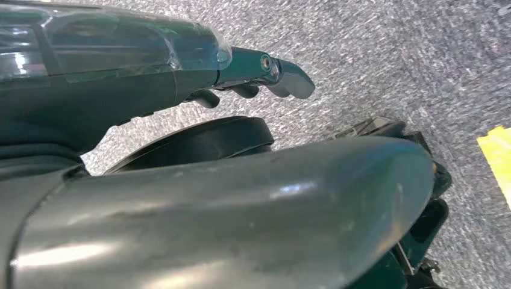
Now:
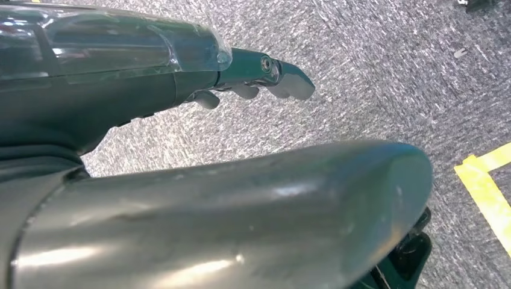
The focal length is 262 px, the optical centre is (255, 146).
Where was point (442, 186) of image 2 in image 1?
[461, 157]
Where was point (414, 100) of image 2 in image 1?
[443, 64]
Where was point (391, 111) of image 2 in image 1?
[416, 75]
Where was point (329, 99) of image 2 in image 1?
[350, 60]
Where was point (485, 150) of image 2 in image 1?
out of view
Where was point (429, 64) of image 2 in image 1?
[467, 22]
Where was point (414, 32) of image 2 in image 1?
out of view
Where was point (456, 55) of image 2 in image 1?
[500, 13]
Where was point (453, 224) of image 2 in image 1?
[467, 197]
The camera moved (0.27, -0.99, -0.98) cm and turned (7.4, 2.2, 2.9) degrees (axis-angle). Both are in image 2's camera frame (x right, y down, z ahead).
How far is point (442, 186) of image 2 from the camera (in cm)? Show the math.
Same point in image 1: (461, 157)
Lens distortion: small
Corrected for the turn = (461, 157) rotated by (-7.4, -2.2, -2.9) degrees = (448, 180)
Parallax in x = 448 − 442 = 6 px, too small to triangulate
Depth ≈ 39.5 cm
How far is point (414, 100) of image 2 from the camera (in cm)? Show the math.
Same point in image 1: (443, 64)
Lens distortion: small
Corrected for the turn = (443, 64) rotated by (-7.4, -2.2, -2.9) degrees = (419, 93)
Parallax in y = 93 − 100 = -7 px, too small to triangulate
Depth ≈ 40.8 cm
